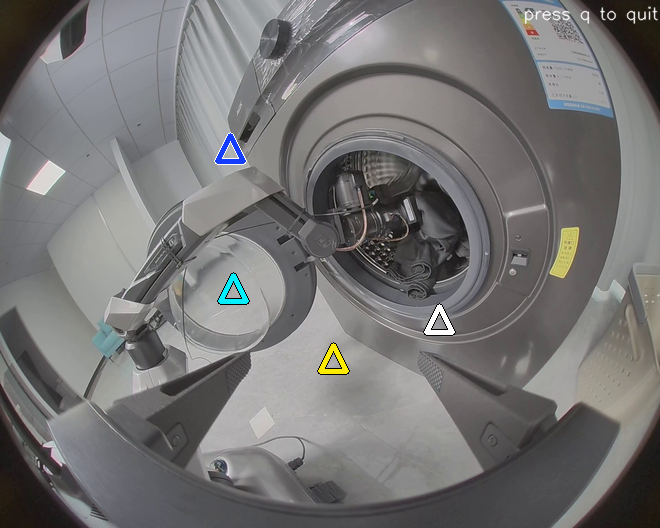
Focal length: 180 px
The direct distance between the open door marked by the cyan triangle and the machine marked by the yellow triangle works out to 46 cm.
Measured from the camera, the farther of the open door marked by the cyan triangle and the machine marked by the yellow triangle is the machine.
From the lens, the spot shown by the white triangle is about 27 cm away.
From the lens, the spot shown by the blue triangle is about 136 cm away.
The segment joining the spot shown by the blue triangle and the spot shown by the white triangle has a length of 196 cm.
